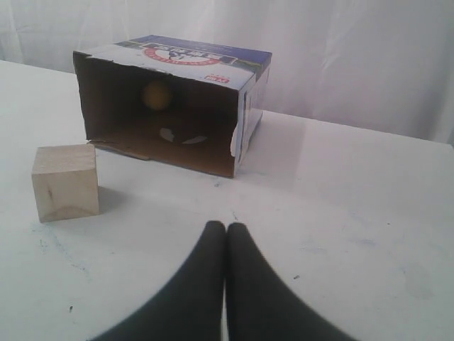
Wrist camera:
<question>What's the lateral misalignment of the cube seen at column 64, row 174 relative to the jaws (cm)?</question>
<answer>Left 16 centimeters</answer>
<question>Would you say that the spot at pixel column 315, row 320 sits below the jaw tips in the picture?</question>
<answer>Yes</answer>
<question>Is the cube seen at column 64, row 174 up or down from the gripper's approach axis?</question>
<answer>Down</answer>
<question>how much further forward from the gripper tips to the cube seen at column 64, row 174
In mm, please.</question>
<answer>236 millimeters</answer>
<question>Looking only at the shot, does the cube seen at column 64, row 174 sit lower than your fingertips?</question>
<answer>No</answer>
